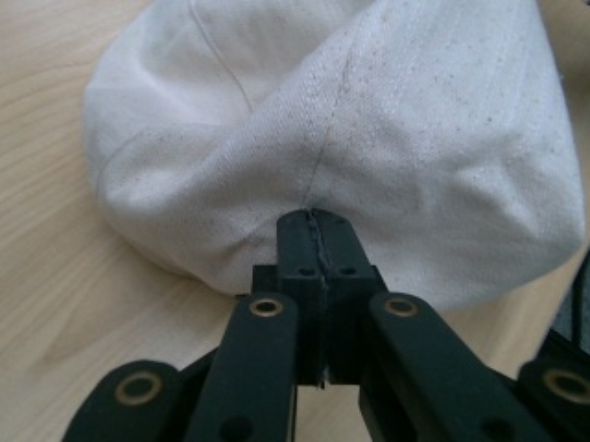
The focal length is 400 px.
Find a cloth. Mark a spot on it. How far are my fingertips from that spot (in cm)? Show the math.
Where the fingertips would meet: pixel (301, 247), depth ≈ 11.4 cm
Cloth: pixel (369, 111), depth ≈ 10.9 cm
Ahead = object depth − fingertip depth = 10.9 − 11.4 = -0.5 cm
Right of the fingertips ≈ 1.8 cm
Down from the fingertips ≈ -3.7 cm
Straight-line distance = √(ahead² + right² + down²) = √((-0.5)² + 1.8² + (-3.7)²) = 4.1 cm
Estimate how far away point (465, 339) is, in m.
0.155
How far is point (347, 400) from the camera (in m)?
0.138
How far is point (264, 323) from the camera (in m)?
0.069
